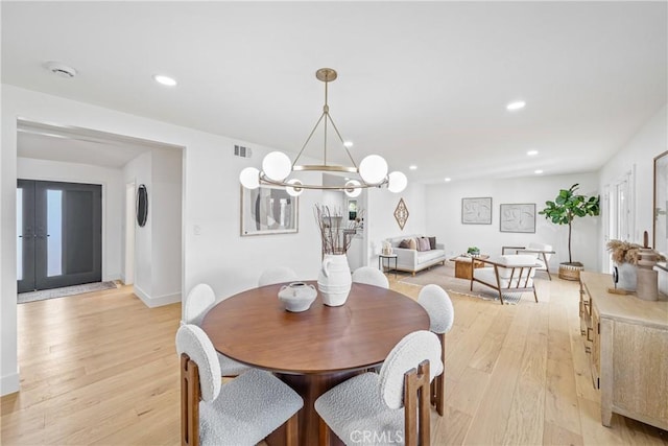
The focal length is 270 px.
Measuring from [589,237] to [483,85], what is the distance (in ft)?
20.6

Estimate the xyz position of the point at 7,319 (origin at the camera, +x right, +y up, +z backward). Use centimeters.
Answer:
(-243, -71, -204)

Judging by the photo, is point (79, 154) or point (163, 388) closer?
point (163, 388)

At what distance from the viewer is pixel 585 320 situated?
275cm

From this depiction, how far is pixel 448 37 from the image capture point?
1460mm

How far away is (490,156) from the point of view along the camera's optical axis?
4270 mm

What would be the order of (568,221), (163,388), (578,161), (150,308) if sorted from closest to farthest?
(163,388) < (150,308) < (578,161) < (568,221)

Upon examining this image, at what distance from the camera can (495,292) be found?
4668 millimetres

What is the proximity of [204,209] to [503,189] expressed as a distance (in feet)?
23.3

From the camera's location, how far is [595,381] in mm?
2102

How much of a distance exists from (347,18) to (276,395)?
1840mm

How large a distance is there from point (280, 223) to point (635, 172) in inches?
165

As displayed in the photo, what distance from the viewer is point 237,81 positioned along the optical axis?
1980 millimetres

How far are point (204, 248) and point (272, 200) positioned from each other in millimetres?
1117

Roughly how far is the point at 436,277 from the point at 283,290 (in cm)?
493

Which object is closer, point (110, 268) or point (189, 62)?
point (189, 62)

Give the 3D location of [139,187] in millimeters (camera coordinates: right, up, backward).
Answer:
(-3137, 572, -4430)

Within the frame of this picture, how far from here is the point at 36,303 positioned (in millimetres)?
3994

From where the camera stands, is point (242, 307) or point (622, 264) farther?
point (622, 264)

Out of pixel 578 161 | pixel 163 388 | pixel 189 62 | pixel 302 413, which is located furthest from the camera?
pixel 578 161

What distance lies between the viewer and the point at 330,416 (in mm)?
1221

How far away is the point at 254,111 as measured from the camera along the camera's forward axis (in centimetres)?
253

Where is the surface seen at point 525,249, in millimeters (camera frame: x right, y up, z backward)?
(4420, -602, -6344)
